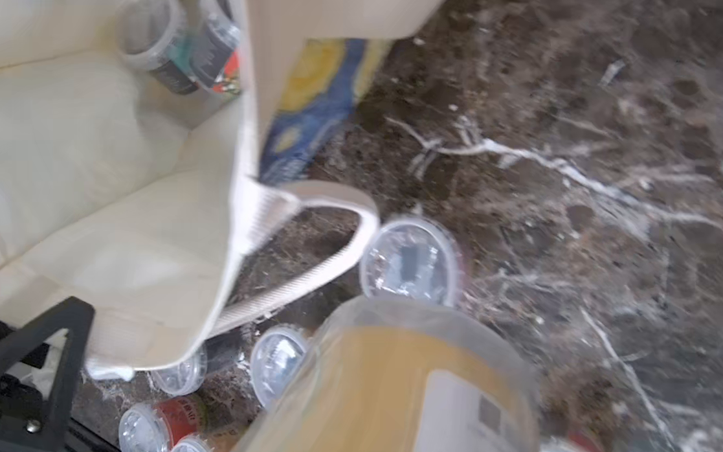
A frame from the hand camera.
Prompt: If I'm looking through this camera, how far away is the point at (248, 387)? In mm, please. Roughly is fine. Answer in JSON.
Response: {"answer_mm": 437}

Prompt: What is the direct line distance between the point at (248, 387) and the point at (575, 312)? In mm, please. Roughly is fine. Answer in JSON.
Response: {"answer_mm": 316}

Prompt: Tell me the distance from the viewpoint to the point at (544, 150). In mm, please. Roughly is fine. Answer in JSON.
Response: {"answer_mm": 296}

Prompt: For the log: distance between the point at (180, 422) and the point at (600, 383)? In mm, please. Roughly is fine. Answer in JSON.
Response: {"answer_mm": 387}

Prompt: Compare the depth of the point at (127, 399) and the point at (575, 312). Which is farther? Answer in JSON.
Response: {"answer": "point at (127, 399)"}

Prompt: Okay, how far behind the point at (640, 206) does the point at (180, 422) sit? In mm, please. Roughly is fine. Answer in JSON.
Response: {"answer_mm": 166}

